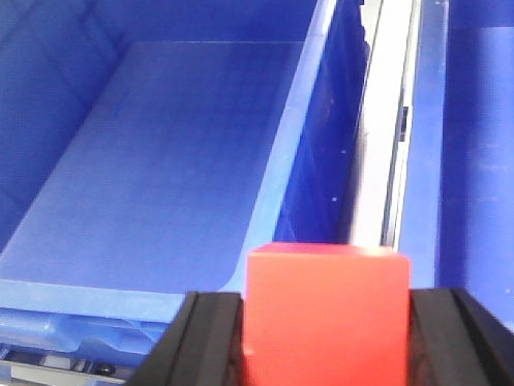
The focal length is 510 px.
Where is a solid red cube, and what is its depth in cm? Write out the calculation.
Pixel: (325, 332)
Opposite edges: (242, 329), (407, 335)
Size in pixels = √((407 - 242)² + (335 - 329)²) = 165 px
Physical size ≈ 3.2 cm
Distance = focal length · physical size / size in pixels = 510 · 3.2 / 165 = 9.9 cm
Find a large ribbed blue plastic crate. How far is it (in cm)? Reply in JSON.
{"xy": [168, 161], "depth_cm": 53.2}
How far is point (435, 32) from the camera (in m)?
0.344
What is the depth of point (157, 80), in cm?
61.4
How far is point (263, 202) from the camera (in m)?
0.281
